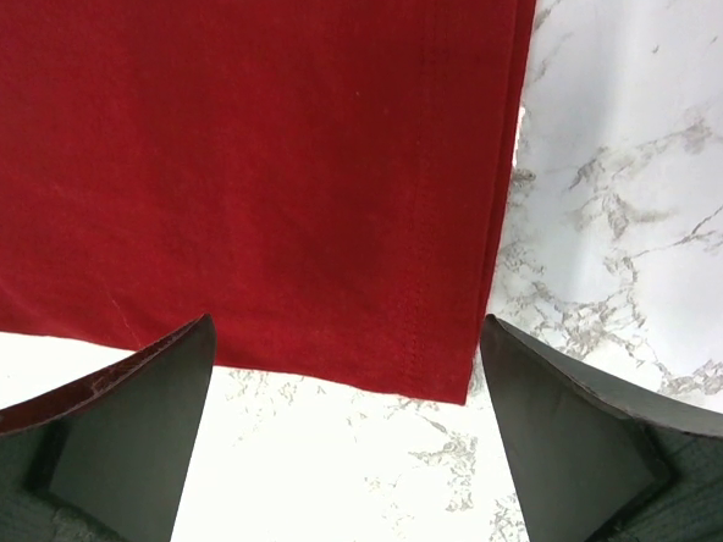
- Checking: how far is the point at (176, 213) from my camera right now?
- approximately 6.5 in
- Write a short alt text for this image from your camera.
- Red cloth lying on a white marbled surface beneath a robot gripper.
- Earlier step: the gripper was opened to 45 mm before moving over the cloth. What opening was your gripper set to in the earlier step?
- It was opened to 45 mm.
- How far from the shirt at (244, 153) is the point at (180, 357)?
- approximately 2.7 in
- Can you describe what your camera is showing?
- A piece of red fabric with a stitched hem lies on a white marble-patterned surface, with two dark gripper fingers at the lower corners.
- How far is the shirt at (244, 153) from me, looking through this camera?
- approximately 6.0 in
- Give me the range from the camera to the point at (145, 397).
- approximately 3.9 in
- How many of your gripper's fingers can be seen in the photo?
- Two fingers
